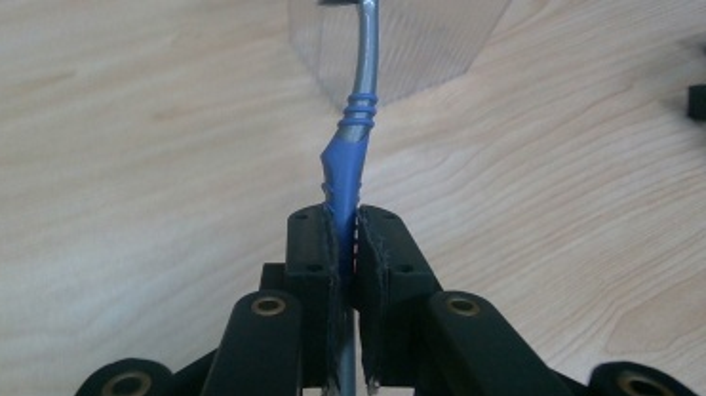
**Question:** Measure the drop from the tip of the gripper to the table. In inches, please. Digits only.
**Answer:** 3.7

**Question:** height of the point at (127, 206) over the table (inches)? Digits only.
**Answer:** 0.0

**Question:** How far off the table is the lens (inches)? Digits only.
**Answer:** 7.9

